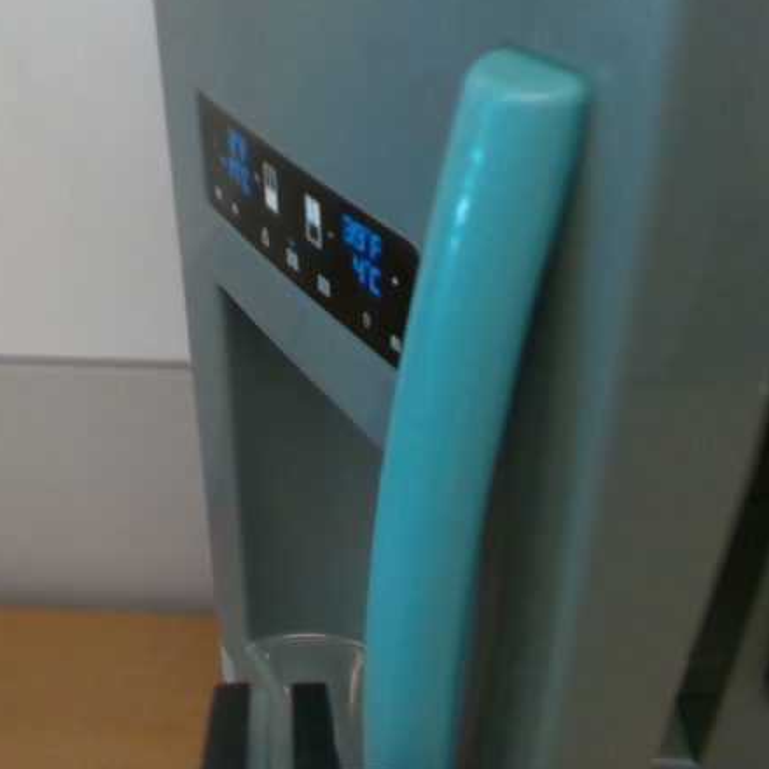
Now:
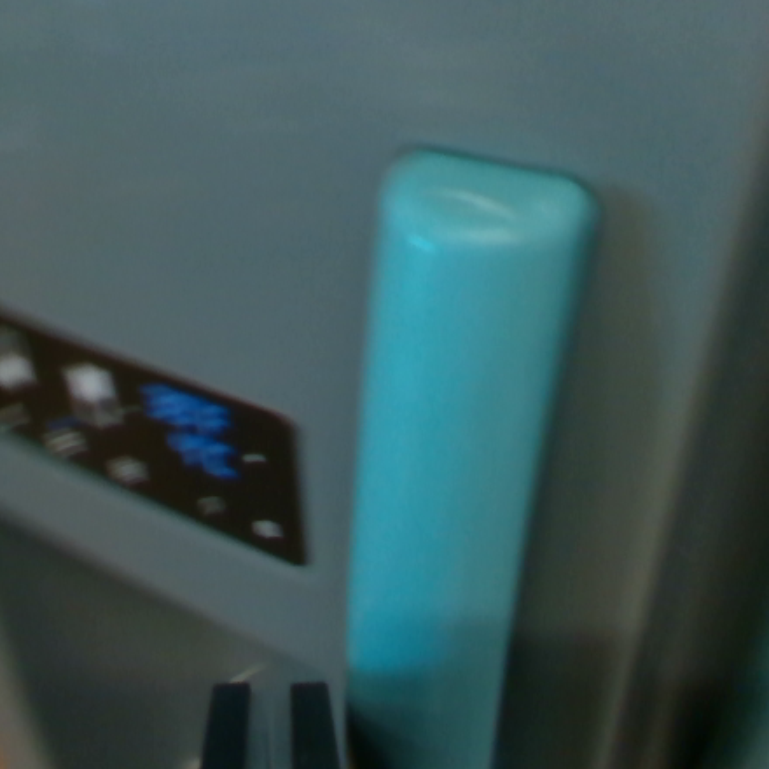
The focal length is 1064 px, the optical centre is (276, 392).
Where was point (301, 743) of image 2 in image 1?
on the gripper
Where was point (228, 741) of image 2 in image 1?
on the gripper
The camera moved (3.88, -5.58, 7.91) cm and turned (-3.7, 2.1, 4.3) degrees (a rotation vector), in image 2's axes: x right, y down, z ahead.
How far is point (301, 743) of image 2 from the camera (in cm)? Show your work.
Match in image 1: it moves with the camera, so can't triangulate
Depth: about 13.0 cm
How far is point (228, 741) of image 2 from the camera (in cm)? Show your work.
Match in image 1: it moves with the camera, so can't triangulate
Depth: about 13.1 cm
